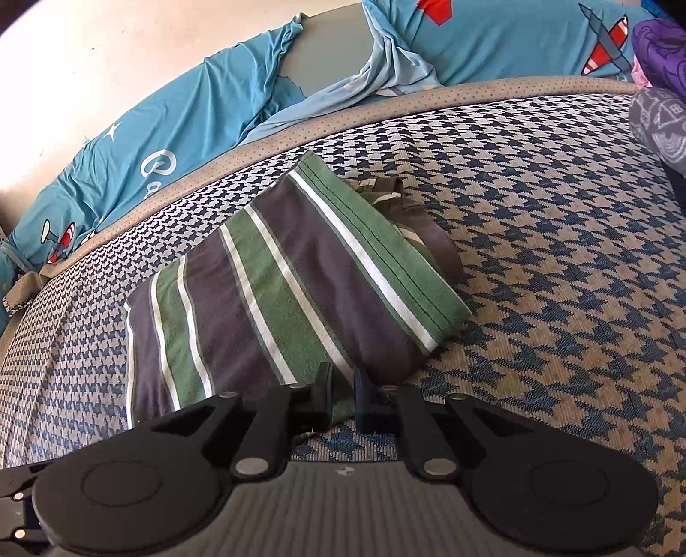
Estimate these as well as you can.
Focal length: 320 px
Which of the two, the spot at pixel (584, 97) or the spot at pixel (432, 355), is further from the camera? -> Comparing how far the spot at pixel (584, 97) and the spot at pixel (432, 355) are from the camera, the farther is the spot at pixel (584, 97).
Which of the two, the spot at pixel (205, 333) or the spot at pixel (373, 306), is further from the camera? -> Comparing how far the spot at pixel (205, 333) and the spot at pixel (373, 306) are from the camera, the farther is the spot at pixel (205, 333).
Which of the two, the spot at pixel (573, 129) or the spot at pixel (418, 239), is further from the camera? -> Comparing how far the spot at pixel (573, 129) and the spot at pixel (418, 239) are from the camera, the farther is the spot at pixel (573, 129).
